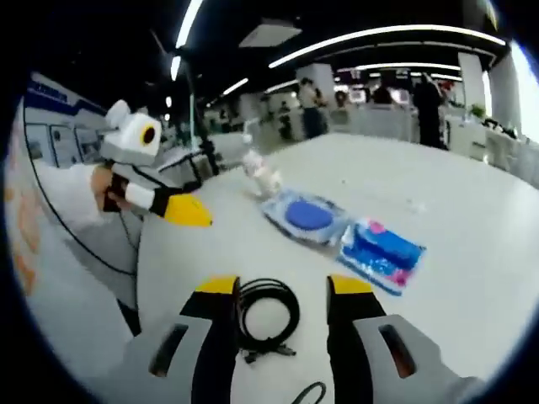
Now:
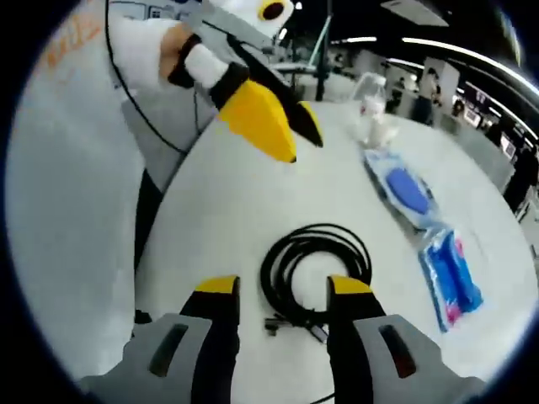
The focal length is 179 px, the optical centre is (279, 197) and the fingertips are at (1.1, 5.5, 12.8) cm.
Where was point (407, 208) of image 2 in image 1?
[311, 231]
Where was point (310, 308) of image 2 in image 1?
[265, 338]
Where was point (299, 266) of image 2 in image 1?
[247, 315]
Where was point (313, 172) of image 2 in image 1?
[227, 243]
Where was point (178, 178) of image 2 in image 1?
[140, 293]
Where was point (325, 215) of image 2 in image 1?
[249, 273]
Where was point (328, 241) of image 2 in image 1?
[259, 291]
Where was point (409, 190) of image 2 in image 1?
[309, 214]
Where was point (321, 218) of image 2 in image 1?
[247, 277]
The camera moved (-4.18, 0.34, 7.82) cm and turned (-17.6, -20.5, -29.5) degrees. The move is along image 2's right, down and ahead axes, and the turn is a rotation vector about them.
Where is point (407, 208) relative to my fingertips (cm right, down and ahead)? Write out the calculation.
Same point in image 1: (311, 231)
Lens distortion: too large to triangulate
Depth by eye: about 22.4 cm
Right of the camera: about 19.8 cm
Down from the camera: about 1.7 cm
From the fingertips = (right, down, depth) - fingertips = (19.8, 1.7, 22.4) - (1.1, 5.5, 12.8) = (18.7, -3.8, 9.6) cm
Between the fingers? no
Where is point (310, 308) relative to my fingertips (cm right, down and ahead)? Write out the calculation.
Same point in image 1: (265, 338)
Lens distortion: too large to triangulate
Depth by eye: about 14.1 cm
Right of the camera: about 2.9 cm
Down from the camera: about 10.4 cm
From the fingertips = (right, down, depth) - fingertips = (2.9, 10.4, 14.1) - (1.1, 5.5, 12.8) = (1.8, 4.9, 1.3) cm
Between the fingers? no
